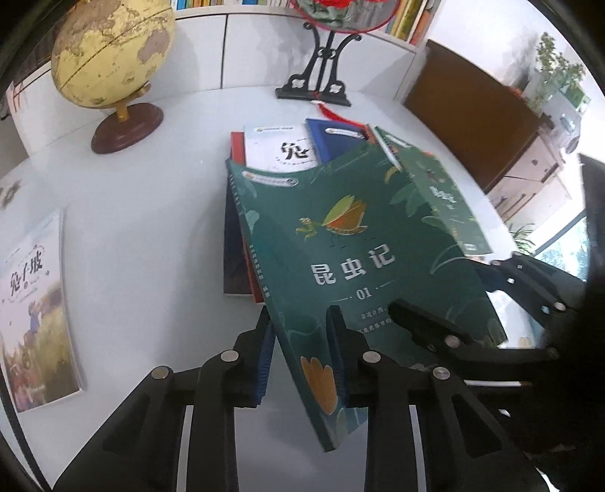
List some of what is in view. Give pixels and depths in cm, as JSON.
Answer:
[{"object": "green book", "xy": [340, 265], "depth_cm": 16.3}]

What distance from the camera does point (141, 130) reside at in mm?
255

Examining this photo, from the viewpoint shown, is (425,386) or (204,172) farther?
(204,172)

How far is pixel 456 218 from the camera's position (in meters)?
0.278

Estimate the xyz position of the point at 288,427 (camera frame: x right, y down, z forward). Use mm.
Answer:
(-9, 134, 140)

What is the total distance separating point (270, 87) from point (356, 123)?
199 mm

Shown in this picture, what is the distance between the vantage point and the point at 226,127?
0.301 metres

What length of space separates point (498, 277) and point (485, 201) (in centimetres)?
40.0

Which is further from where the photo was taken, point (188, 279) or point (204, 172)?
point (204, 172)

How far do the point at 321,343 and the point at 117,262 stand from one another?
0.199 m

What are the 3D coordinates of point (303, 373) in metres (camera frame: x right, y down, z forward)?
(0.002, 0.056, 0.096)

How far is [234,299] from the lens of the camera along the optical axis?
184mm

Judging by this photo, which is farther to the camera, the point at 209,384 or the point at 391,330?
the point at 391,330

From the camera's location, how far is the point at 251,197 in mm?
168

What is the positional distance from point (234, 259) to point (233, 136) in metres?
0.168

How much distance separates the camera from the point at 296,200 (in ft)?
0.627

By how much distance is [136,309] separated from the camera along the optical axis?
0.522ft

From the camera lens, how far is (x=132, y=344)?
5.66 inches
